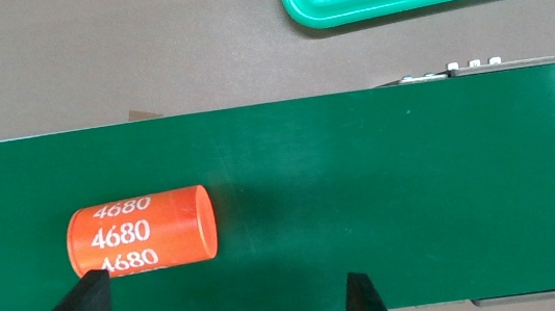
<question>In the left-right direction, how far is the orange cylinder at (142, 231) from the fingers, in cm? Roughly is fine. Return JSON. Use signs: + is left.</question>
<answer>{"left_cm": 6}</answer>
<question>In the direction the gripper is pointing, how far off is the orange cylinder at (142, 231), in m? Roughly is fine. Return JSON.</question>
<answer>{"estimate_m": 0.07}</answer>
